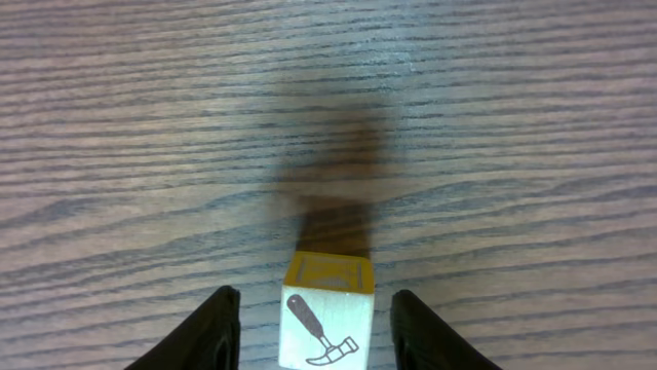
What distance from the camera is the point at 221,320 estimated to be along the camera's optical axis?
79mm

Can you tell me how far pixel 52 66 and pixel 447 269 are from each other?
174 millimetres

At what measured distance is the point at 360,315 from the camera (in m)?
0.10

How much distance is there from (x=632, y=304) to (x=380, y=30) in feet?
0.48

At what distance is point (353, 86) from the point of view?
12.3 cm

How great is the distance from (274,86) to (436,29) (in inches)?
2.44

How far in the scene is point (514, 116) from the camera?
0.399ft

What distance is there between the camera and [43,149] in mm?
134

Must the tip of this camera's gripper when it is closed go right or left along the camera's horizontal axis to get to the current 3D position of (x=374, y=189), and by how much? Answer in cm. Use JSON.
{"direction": "right", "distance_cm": 1.9}

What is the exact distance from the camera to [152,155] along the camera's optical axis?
132mm

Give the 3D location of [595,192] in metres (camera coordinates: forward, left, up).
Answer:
(0.125, -0.102, -0.003)

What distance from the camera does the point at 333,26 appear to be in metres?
0.12

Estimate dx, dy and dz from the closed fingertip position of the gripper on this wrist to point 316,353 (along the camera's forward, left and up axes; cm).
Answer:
(1.3, 0.3, -2.0)

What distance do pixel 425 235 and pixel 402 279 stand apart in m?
0.02

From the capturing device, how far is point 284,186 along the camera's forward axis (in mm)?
131

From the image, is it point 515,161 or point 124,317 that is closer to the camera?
point 515,161

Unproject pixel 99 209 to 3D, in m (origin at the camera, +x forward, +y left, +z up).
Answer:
(0.137, 0.094, -0.011)

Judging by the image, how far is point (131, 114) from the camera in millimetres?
130

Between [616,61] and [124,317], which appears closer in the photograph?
[616,61]

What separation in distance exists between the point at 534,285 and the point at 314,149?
0.338 feet

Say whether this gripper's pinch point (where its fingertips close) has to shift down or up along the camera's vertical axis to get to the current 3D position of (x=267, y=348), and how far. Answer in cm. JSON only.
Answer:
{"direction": "down", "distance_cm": 3.7}

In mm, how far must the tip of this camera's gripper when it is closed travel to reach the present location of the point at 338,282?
17

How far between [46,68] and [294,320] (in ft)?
0.44

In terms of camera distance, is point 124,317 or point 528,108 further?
point 124,317

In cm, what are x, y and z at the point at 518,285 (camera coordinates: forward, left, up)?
(13.3, -7.8, -4.1)
